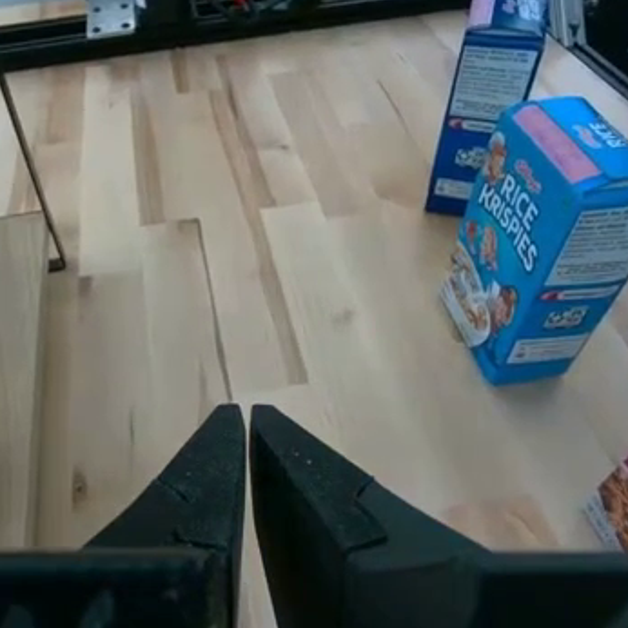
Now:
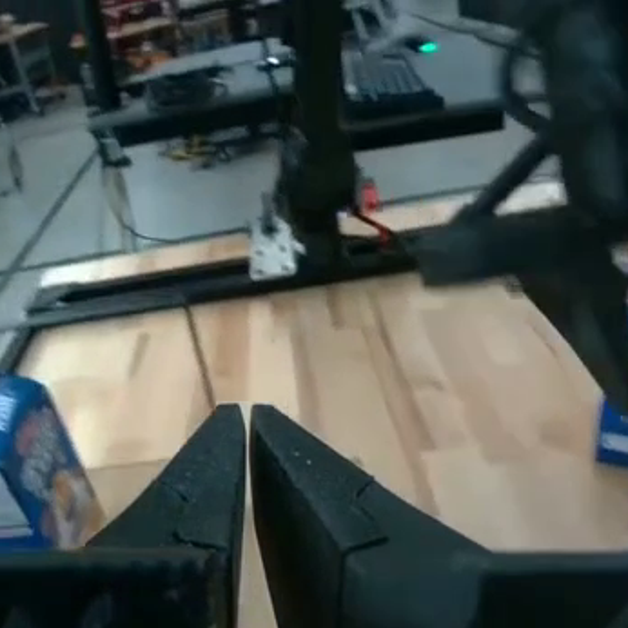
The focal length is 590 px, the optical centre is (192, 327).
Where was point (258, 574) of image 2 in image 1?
[84, 334]
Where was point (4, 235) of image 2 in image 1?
out of view
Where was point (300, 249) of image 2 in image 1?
[141, 4]
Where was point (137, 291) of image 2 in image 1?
out of view
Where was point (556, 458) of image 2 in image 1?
[390, 211]
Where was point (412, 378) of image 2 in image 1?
[259, 141]
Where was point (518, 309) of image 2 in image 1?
[370, 69]
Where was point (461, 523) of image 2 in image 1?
[295, 274]
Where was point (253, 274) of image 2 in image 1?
[89, 33]
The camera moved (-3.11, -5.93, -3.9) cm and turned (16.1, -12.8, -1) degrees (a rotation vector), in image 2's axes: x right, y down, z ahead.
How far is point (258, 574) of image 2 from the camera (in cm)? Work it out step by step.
Same point in image 1: (84, 334)
Lens distortion: small
Corrected for the turn = (84, 334) rotated by (-16.1, 12.8, 1) degrees = (214, 503)
Parallax in y = 503 - 574 = -71 px
Pixels from centre = 503 - 327 = 176 px
Depth = (focal length · move down - pixels from centre · move ahead) / parallax = (590 · (-5.93) - 176 · (-3.9)) / (-71) = (-3498.7 - (-686.4)) / (-71) = -2812.3 / (-71) = 39.6 cm
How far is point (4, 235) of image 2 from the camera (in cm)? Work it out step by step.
Same point in image 1: out of view, so can't triangulate
Depth ≈ 383.9 cm
